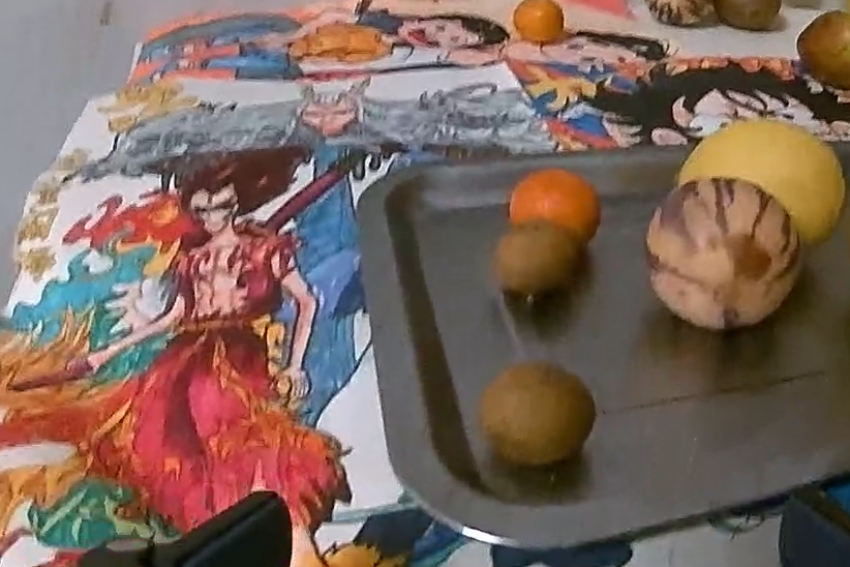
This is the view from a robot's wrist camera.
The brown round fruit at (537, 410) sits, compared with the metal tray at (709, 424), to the left in the photo.
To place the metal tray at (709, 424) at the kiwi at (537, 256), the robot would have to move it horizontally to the left in the image.
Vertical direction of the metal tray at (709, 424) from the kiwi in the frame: down
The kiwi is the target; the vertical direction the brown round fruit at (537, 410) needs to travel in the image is up.
